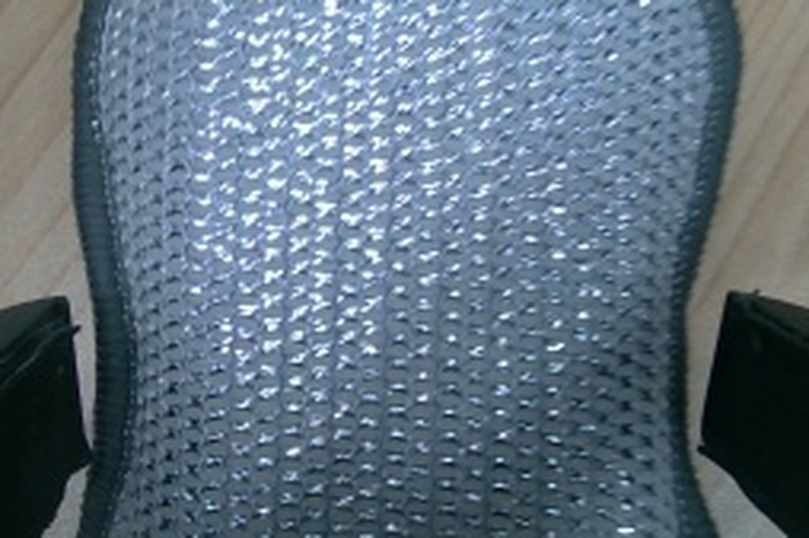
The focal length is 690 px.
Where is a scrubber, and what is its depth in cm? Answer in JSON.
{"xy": [390, 297], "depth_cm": 9.5}
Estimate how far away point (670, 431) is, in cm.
8.7
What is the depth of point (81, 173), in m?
0.10
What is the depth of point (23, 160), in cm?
11.7
